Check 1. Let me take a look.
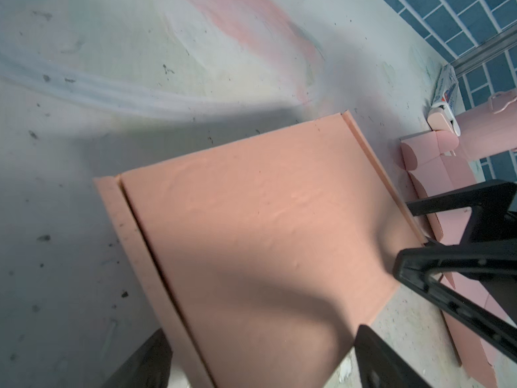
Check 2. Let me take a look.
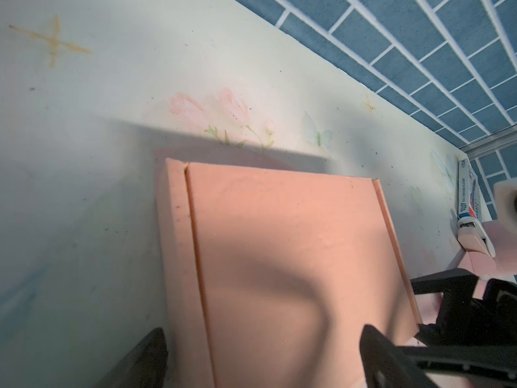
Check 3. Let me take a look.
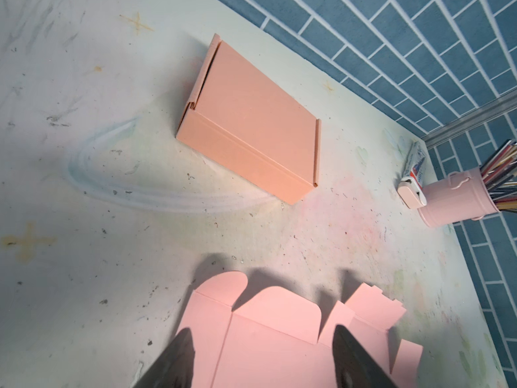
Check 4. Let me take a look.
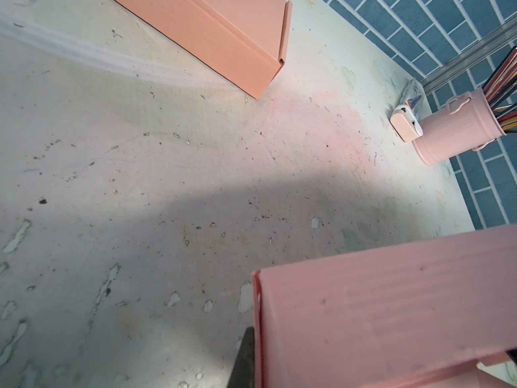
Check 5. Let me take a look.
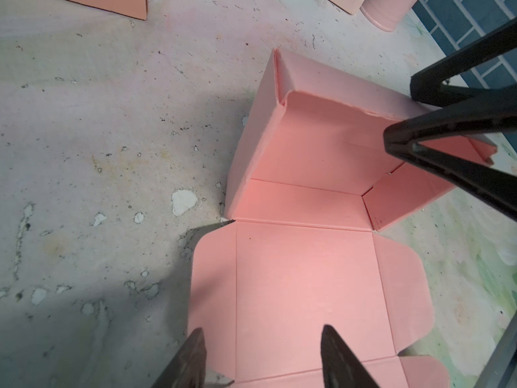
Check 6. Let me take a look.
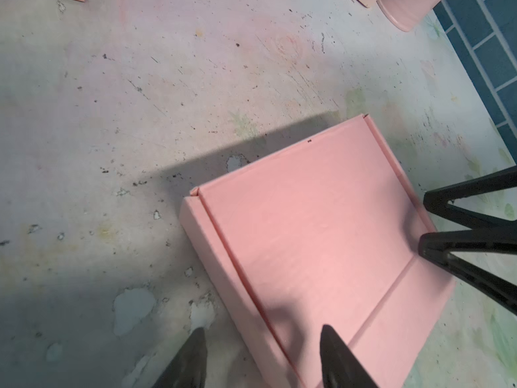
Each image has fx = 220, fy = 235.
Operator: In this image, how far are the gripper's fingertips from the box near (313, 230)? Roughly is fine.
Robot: About 2 inches
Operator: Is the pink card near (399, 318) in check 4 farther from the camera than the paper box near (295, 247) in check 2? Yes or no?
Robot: No
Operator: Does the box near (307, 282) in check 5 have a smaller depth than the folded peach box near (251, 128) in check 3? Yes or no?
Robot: Yes
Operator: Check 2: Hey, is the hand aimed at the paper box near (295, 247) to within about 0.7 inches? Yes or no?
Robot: No
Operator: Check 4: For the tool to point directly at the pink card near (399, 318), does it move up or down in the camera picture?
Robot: Up
